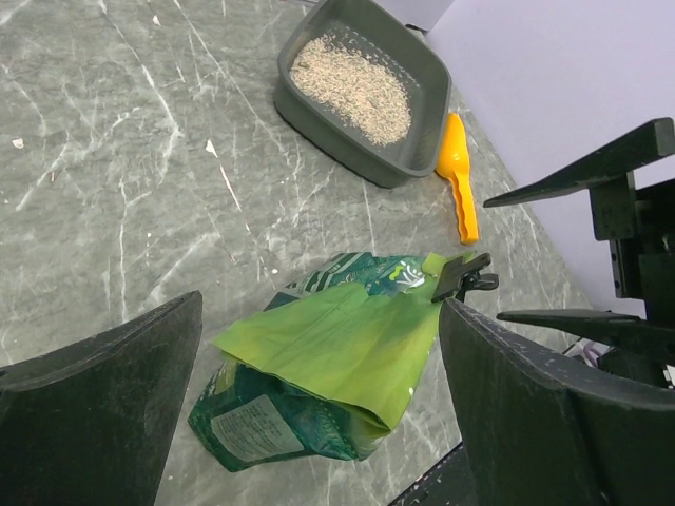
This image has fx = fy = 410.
Prompt: Hit the thin black clip sideways toward the farthest side edge of the frame. Which way is that, left or right?
Response: Left

Prompt: If this photo were flipped left-to-right, on which side would the thin black clip appear, left or right?
Response: Left

